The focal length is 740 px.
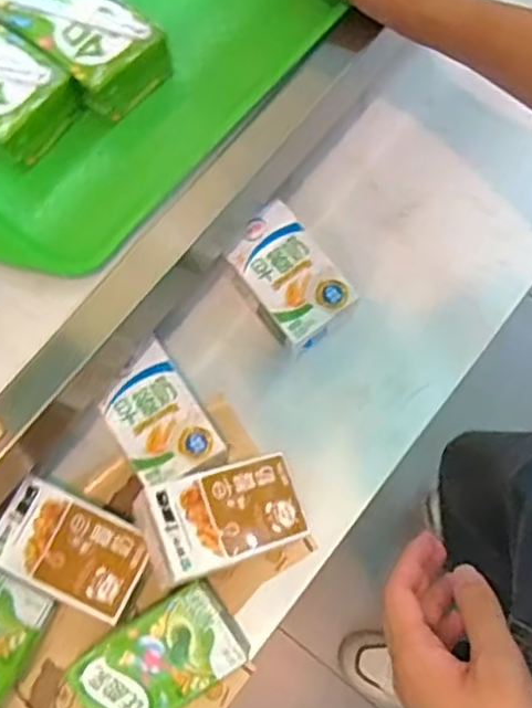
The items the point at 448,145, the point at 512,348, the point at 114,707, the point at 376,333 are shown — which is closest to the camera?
the point at 114,707

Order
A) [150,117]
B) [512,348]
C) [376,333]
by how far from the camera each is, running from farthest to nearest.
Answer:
[512,348] → [376,333] → [150,117]

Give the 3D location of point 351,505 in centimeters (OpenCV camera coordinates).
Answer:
(6.5, 11.6, 55.6)

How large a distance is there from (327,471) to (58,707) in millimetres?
259

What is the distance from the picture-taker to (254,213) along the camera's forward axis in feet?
1.91

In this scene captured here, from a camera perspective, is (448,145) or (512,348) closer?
(448,145)

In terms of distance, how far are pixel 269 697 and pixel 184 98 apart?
3.526 feet

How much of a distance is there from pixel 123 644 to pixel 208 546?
3.53 inches

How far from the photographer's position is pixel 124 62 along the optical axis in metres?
0.49

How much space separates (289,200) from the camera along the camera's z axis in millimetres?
629

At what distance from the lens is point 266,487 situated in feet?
1.69

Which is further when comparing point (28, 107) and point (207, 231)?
point (207, 231)

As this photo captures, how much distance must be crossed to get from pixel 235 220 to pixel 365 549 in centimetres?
94.6

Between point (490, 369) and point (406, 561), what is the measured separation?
1.22 m

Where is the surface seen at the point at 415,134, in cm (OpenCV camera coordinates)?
(13.2, -19.3, 66.0)

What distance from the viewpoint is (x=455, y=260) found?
2.037ft

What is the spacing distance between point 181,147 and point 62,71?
3.69 inches

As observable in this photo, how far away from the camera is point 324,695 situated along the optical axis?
1.28 m

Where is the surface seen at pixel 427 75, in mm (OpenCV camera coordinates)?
(140, -240, 651)

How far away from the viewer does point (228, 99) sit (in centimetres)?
54.2

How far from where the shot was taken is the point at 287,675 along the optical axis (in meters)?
1.27

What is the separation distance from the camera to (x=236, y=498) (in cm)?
50.6
